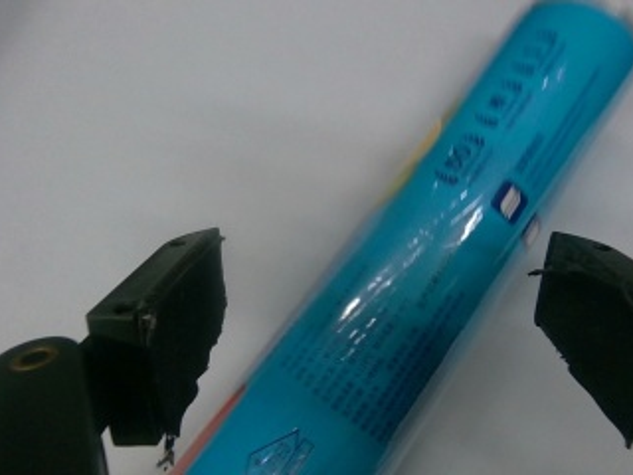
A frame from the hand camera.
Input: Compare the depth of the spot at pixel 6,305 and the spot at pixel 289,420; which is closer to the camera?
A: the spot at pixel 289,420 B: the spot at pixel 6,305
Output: A: the spot at pixel 289,420
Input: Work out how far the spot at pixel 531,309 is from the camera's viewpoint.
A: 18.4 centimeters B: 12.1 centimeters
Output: A: 18.4 centimeters
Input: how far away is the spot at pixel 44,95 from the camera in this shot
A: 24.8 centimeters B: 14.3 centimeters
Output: A: 24.8 centimeters
